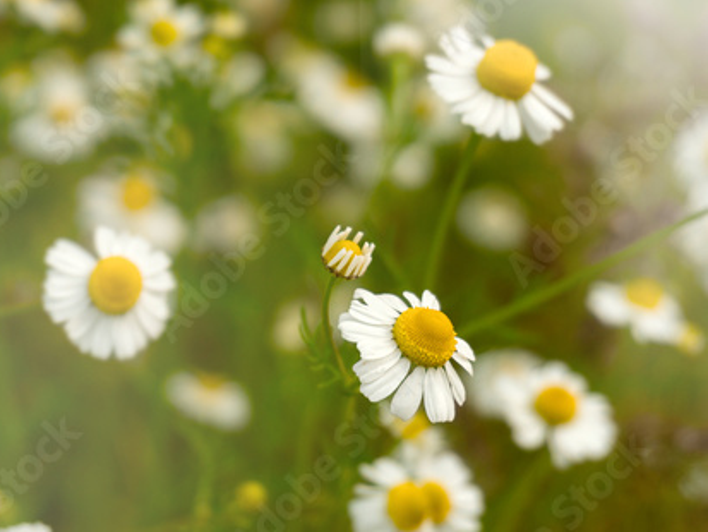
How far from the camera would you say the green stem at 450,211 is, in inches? 8.1
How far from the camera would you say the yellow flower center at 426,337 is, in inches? 6.8
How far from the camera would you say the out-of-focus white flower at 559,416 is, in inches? 9.1
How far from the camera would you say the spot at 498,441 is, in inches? 11.4
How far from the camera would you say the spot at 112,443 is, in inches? 10.6
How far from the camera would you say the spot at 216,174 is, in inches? 12.2
